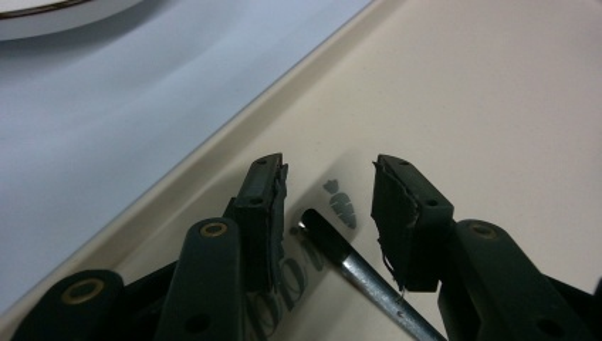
the tray at <499, 107> depth (from camera) (m)	0.156
measured distance the tray at <499, 107> to the surface at <374, 44> (m)	0.072
closer to viewer the surface at <311, 39> vs the surface at <138, 51>	surface at <138, 51>
